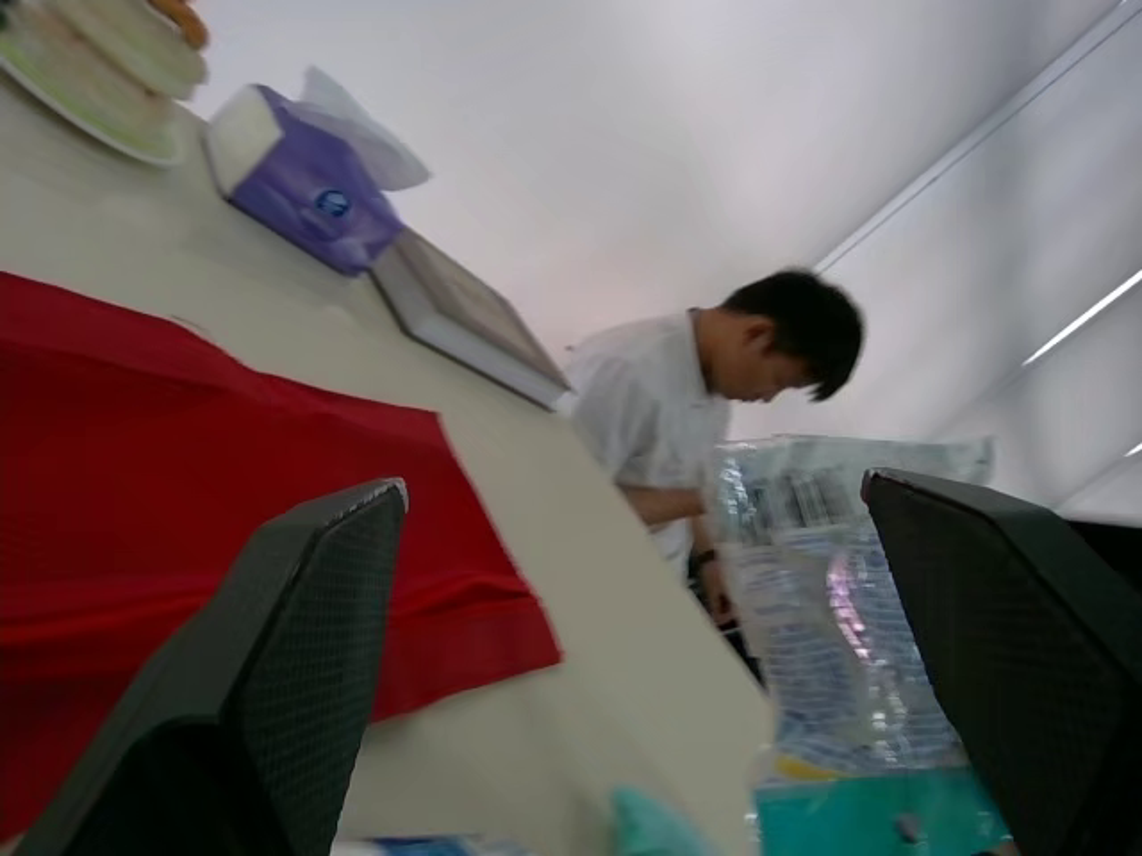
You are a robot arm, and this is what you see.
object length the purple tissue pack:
154 millimetres
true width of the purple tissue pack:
81 millimetres
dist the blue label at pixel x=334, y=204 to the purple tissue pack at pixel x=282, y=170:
44 millimetres
